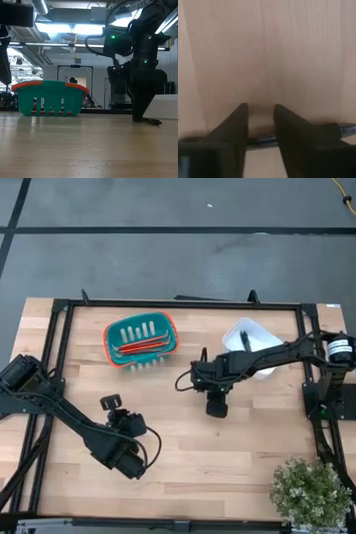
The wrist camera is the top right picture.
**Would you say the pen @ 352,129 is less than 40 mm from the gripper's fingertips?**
Nope.

